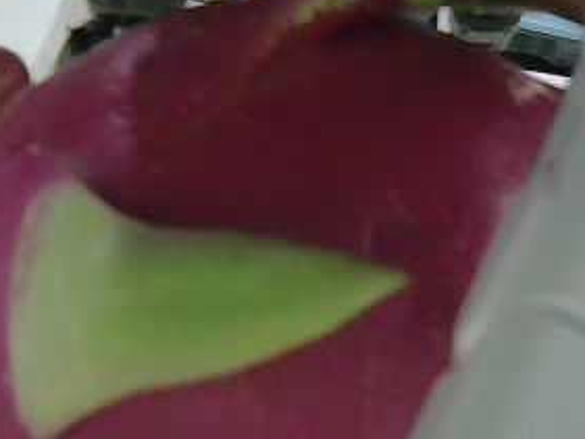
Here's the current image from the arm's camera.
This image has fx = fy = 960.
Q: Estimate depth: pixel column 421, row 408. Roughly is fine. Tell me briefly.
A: The camera is 4 inches from pixel column 421, row 408.
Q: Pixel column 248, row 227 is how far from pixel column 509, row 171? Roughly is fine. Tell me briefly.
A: approx 1 inch
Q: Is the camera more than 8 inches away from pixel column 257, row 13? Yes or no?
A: No
